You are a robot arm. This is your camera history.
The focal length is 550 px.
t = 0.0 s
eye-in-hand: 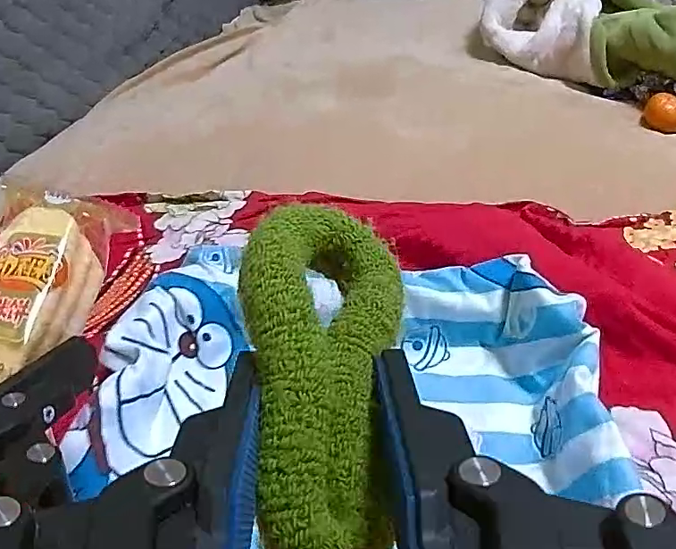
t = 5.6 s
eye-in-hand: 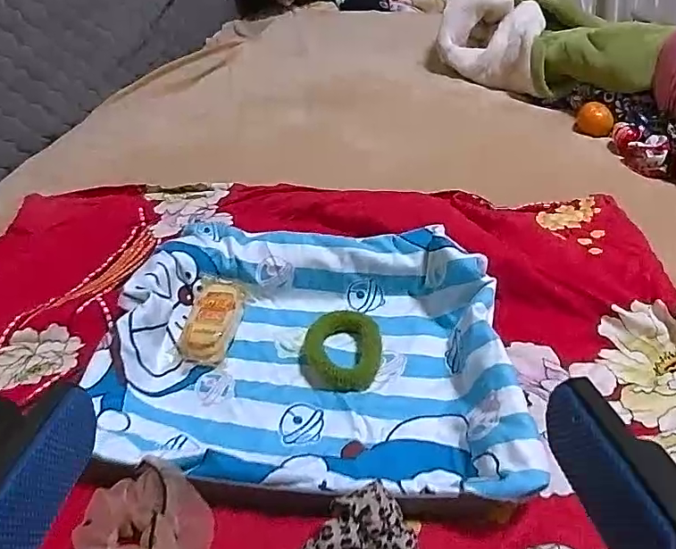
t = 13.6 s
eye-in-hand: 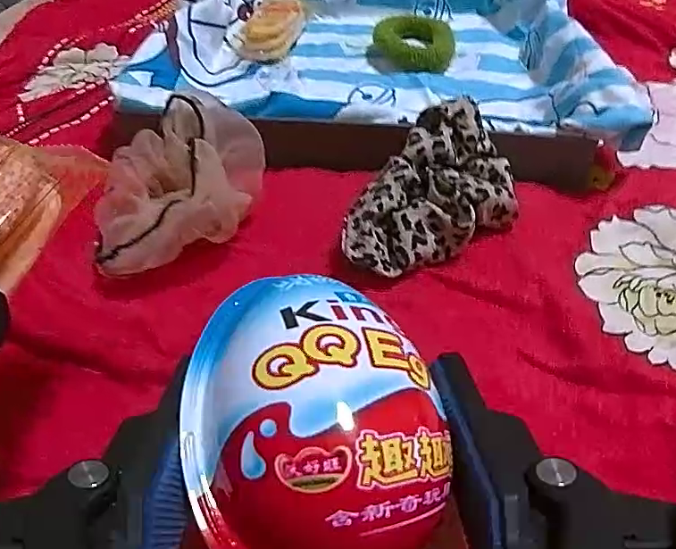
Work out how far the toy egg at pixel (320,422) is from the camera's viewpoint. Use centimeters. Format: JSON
{"result_cm": 8.2}
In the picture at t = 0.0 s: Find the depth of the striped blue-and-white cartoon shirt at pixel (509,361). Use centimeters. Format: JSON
{"result_cm": 36.4}
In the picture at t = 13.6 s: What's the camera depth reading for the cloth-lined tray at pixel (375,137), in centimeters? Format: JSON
{"result_cm": 30.2}
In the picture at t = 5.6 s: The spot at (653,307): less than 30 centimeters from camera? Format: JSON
{"result": false}
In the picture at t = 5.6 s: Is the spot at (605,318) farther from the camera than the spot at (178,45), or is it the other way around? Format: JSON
{"result": "spot at (178,45)"}
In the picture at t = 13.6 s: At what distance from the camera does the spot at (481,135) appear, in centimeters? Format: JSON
{"result_cm": 26.2}
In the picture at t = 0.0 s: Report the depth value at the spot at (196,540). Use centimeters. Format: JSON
{"result_cm": 6.8}
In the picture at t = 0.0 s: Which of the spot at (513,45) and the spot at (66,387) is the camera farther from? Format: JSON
{"result": "spot at (513,45)"}
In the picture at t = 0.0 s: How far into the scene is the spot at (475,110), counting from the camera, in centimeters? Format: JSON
{"result_cm": 73.8}
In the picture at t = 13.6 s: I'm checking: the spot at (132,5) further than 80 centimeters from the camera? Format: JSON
{"result": false}
